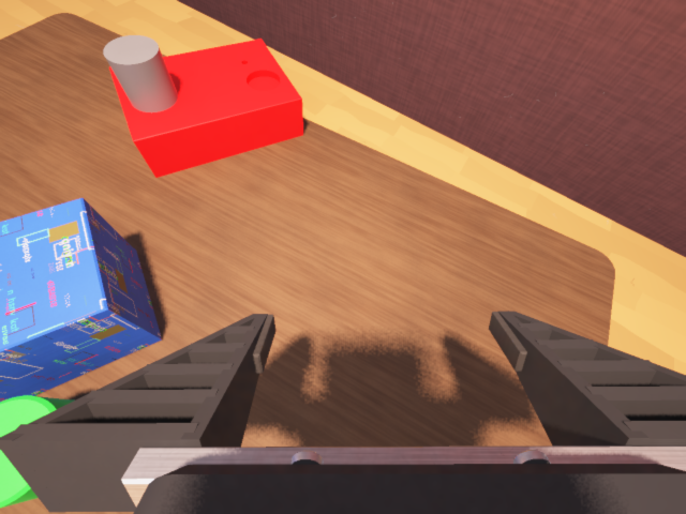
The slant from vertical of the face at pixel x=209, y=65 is 90°.
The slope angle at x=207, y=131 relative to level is 90°.
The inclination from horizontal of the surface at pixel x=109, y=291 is 90°.
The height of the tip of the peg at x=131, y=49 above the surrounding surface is 3.3 cm.
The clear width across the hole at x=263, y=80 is 2.6 cm.
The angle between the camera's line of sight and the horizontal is 62°.
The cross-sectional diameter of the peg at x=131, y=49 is 3.2 cm.
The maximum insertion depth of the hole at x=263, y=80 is 0.5 cm.
